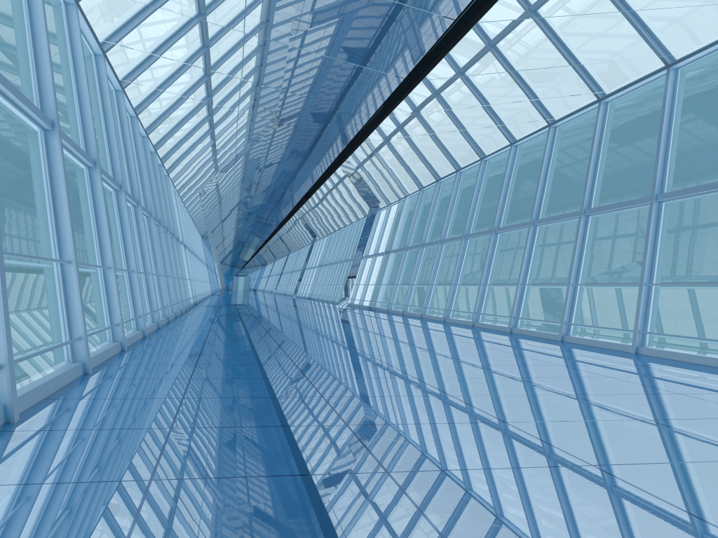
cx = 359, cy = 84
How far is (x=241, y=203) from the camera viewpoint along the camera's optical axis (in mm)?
24165

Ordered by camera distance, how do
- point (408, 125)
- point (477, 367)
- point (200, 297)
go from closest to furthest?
point (477, 367), point (408, 125), point (200, 297)

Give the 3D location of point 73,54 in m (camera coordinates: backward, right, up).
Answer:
(-8.07, -3.89, 0.40)

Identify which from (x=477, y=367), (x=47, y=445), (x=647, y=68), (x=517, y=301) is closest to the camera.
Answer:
(x=47, y=445)

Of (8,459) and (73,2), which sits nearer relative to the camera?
(8,459)

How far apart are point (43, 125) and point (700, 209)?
154 ft

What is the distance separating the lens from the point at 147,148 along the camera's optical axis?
15.6 meters

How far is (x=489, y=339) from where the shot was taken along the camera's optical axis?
10206mm

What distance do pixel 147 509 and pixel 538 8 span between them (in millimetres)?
5557

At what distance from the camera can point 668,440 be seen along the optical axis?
133 inches

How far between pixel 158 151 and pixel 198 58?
913 centimetres

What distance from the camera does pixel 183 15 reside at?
26.0 feet

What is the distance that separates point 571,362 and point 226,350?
4.20m

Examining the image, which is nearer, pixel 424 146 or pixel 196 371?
pixel 196 371

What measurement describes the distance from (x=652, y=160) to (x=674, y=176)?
2.00 meters

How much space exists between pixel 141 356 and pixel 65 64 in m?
23.9

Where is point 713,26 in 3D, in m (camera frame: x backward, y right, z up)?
(-8.18, 4.88, 0.80)

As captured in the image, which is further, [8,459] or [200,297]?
[200,297]

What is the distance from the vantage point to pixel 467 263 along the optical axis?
3339 centimetres

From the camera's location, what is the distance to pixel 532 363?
22.4 feet

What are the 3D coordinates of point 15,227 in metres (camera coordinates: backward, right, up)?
(-21.40, -12.40, -5.16)

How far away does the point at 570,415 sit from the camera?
3978 millimetres

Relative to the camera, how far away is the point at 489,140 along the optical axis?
14397 millimetres
